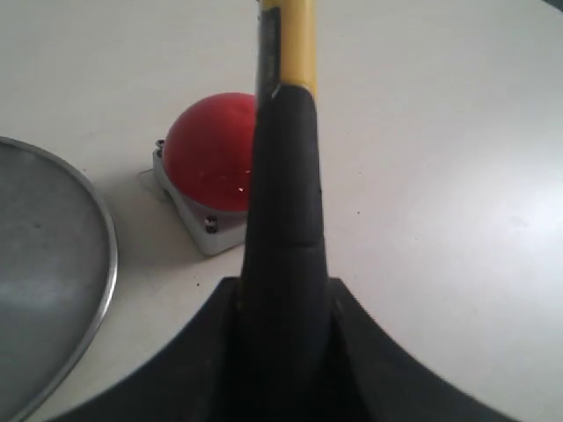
Estimate depth: the plate seen at [53, 255].
=> Approx. 9.9 in.
Estimate depth: the hammer handle seen at [286, 168].
=> Approx. 3.7 in.
Estimate depth: the spot at [406, 160].
=> Approx. 14.7 in.
Estimate depth: the red button seen at [208, 152].
=> Approx. 9.7 in.
Estimate depth: the spot at [413, 331].
=> Approx. 10.6 in.
